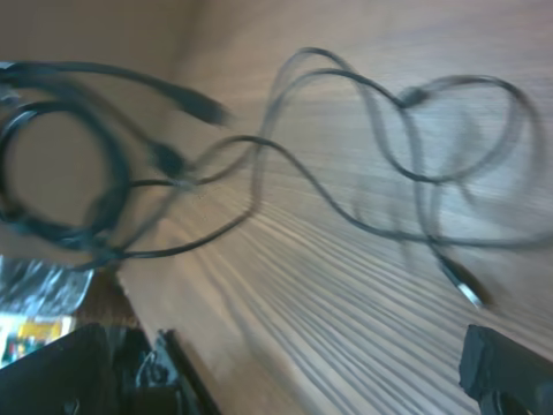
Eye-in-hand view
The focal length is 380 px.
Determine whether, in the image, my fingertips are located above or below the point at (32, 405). Above
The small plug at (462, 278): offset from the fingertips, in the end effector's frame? 10.2 centimetres right, 6.1 centimetres down, 11.5 centimetres forward
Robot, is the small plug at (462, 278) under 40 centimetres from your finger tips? Yes
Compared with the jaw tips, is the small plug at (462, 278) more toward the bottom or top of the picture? Top
